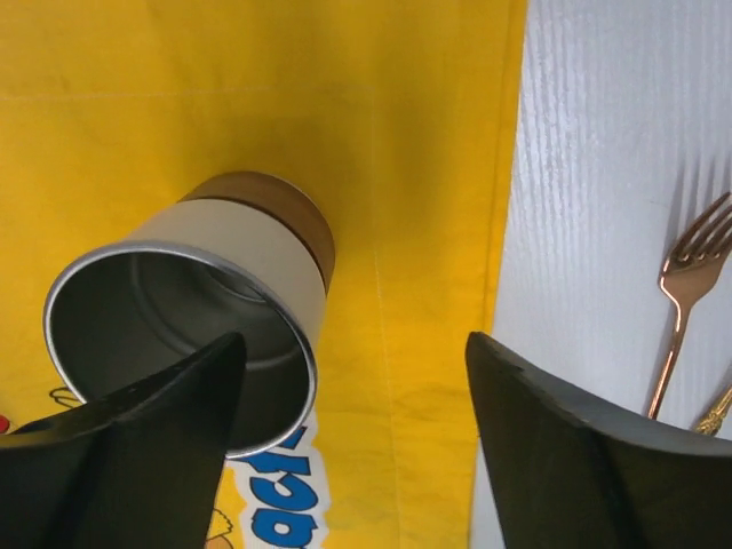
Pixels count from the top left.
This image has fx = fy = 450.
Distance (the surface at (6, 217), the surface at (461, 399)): 23.4 centimeters.
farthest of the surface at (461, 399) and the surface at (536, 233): The surface at (461, 399).
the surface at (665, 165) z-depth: 16.9 centimeters.
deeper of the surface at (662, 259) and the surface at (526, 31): The surface at (662, 259).
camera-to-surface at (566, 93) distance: 15.9 centimeters.
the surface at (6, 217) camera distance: 20.1 centimeters.
